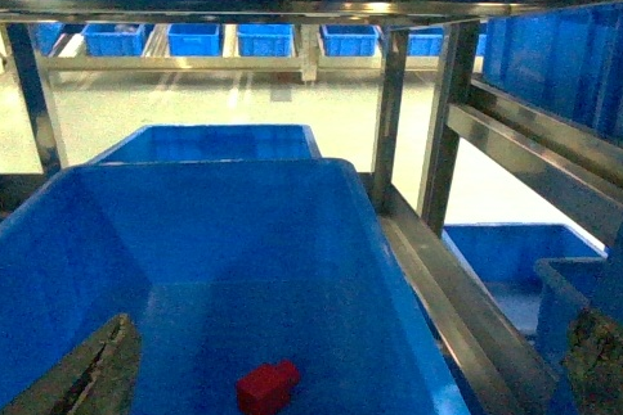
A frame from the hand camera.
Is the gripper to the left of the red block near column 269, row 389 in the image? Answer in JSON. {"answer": false}
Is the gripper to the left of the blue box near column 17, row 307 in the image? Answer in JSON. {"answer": false}
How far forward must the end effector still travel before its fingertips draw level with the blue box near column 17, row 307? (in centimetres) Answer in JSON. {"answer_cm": 26.7}
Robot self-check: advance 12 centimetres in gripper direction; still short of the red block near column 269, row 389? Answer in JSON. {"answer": true}
